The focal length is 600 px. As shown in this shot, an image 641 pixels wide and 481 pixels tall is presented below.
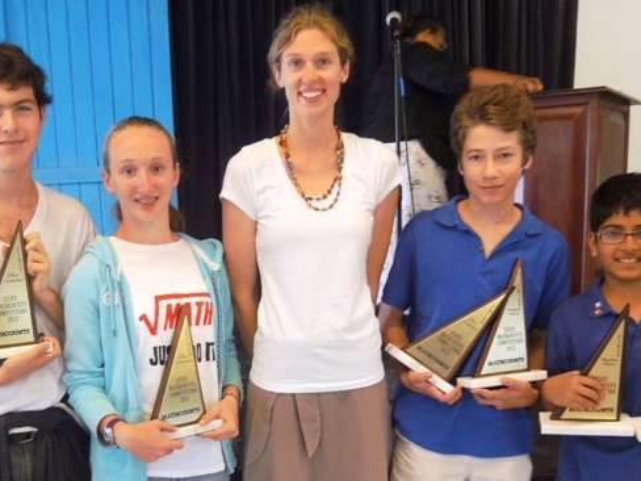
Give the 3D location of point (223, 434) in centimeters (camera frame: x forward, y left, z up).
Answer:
(118, 19, -38)

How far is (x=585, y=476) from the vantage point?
4.29 ft

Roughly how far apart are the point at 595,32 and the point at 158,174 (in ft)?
11.6

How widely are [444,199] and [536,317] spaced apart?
145 cm

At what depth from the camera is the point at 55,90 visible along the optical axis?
2675 millimetres

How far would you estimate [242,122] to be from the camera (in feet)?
10.8

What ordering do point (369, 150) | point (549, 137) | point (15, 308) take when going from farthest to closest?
point (549, 137)
point (369, 150)
point (15, 308)

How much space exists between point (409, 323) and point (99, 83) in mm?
1970

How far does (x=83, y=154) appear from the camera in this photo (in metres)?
2.72

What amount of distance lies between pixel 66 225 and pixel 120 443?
49 centimetres

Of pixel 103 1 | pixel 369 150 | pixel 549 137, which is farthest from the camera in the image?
pixel 103 1

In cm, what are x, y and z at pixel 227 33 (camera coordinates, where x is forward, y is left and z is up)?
(320, 50, 111)

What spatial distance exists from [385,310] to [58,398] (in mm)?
752

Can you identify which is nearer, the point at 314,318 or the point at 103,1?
the point at 314,318

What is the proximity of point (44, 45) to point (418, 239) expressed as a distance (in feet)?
6.87

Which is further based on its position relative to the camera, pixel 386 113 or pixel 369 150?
pixel 386 113

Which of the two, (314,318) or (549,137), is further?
(549,137)

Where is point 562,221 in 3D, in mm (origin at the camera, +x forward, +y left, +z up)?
(2256, -915, 72)

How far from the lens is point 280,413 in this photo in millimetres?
1263

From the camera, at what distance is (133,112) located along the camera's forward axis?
279cm

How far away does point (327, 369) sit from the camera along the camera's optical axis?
4.12ft

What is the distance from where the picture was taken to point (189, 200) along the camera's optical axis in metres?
3.28

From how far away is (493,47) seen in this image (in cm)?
356
